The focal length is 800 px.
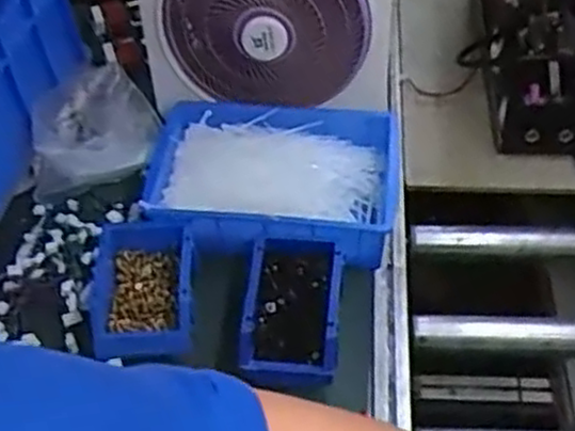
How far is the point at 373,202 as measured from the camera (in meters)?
1.002

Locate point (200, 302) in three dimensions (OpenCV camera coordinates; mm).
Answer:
(-92, 92, 847)

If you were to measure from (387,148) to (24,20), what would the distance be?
498 mm

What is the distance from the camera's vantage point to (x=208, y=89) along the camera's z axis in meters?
1.214

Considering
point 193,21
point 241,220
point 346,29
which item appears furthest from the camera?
point 193,21

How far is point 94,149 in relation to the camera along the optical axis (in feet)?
3.387

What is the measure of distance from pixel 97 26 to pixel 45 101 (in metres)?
0.240

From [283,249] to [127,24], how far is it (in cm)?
54.3

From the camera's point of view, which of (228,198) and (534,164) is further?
(534,164)

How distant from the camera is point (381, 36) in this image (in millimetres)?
1045

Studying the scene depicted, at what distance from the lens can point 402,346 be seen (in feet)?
3.061

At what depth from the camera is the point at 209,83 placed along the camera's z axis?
1.222 m

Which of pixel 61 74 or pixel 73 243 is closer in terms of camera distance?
pixel 73 243

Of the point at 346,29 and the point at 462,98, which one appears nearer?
the point at 346,29

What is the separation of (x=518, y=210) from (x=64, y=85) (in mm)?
648

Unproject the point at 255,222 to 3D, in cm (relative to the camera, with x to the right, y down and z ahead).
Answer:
(-3.6, 0.8, 91.7)

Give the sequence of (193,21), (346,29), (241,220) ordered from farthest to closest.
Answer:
(193,21)
(346,29)
(241,220)

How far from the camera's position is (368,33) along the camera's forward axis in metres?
1.014

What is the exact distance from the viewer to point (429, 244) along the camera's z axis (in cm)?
105.4

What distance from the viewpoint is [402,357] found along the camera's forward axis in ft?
3.042

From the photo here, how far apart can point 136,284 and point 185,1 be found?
1.322ft

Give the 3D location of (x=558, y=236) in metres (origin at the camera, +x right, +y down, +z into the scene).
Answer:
(0.355, 0.027, 1.049)

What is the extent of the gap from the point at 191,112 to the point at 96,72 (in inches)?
6.90
